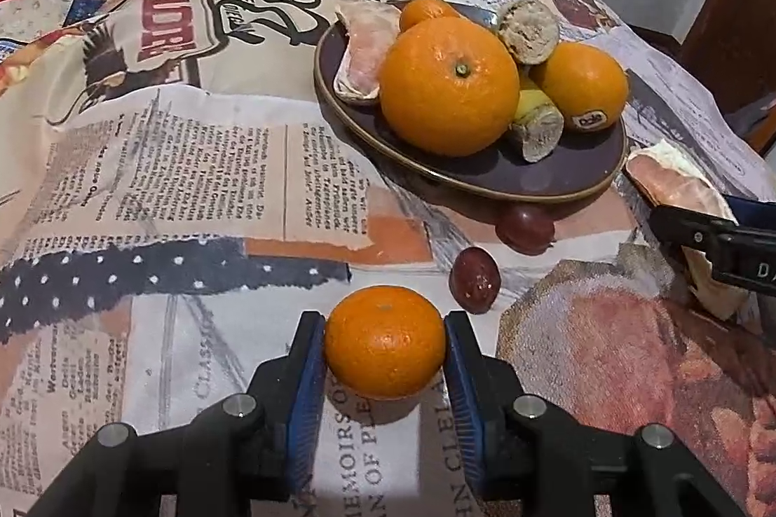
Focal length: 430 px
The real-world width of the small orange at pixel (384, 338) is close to 3.1 centimetres.
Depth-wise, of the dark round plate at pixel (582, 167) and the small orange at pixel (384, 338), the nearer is the small orange.
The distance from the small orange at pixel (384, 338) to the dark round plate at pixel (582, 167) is 17.3 centimetres.
